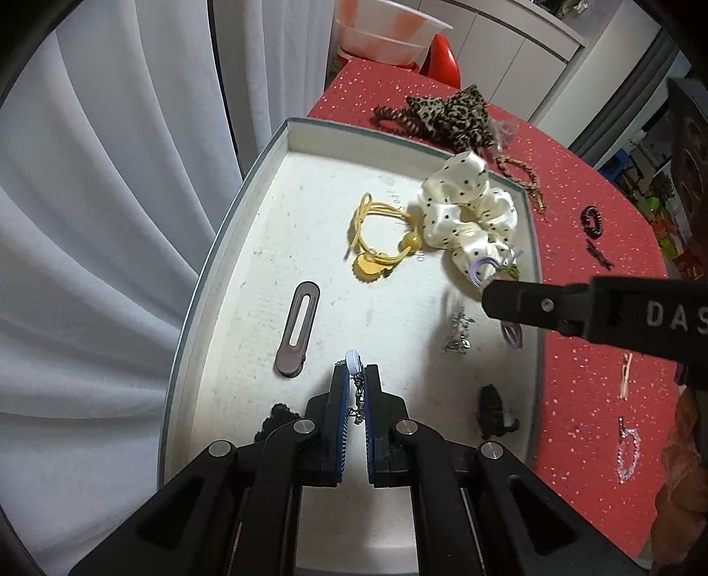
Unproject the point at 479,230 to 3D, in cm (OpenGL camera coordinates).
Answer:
(8.4, 5.0, -17.1)

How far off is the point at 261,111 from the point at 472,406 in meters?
0.575

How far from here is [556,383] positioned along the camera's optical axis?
176mm

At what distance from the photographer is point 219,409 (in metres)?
0.137

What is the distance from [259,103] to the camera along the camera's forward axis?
397 mm

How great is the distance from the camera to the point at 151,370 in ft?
1.127

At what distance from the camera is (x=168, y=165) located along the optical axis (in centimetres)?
23.1

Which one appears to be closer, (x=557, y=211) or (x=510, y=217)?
(x=510, y=217)

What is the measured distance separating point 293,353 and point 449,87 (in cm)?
42.1

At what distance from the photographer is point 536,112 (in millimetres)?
1079

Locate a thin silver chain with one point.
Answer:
(357,395)

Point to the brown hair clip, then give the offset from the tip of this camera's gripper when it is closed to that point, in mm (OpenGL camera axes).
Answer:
(298, 328), offset (-34, 20, -26)

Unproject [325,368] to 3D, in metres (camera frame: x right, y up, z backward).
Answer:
(-0.018, -0.037, -0.153)

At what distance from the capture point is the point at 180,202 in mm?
286

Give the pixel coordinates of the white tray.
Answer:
(230, 248)

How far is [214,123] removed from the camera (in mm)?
284

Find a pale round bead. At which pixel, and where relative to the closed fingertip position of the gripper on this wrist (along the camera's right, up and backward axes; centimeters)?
(353, 357), offset (-0.1, 0.9, 0.4)

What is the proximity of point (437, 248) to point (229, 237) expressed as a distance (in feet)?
0.457

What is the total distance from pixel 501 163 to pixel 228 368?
31.4cm

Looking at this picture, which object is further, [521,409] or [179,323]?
[179,323]

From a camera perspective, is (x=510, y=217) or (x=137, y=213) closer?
(x=510, y=217)

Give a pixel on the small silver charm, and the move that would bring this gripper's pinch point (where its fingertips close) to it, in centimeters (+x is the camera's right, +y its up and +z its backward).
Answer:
(458, 330), offset (6.7, 1.7, -4.1)
